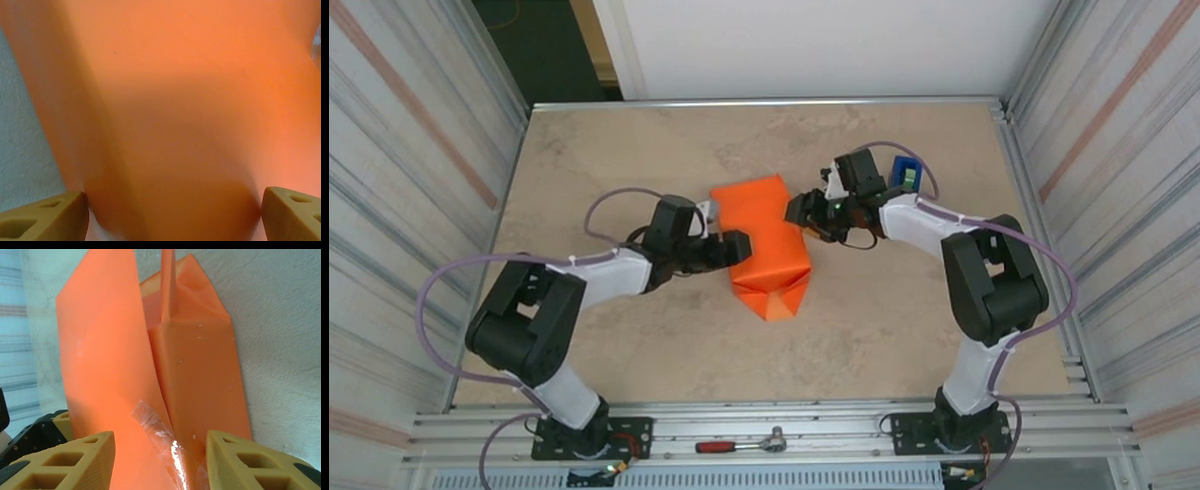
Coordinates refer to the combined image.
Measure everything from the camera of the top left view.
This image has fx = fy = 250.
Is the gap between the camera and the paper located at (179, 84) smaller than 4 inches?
yes

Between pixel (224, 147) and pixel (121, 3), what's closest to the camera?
pixel (121, 3)

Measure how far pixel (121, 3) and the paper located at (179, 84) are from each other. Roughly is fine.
1 inch

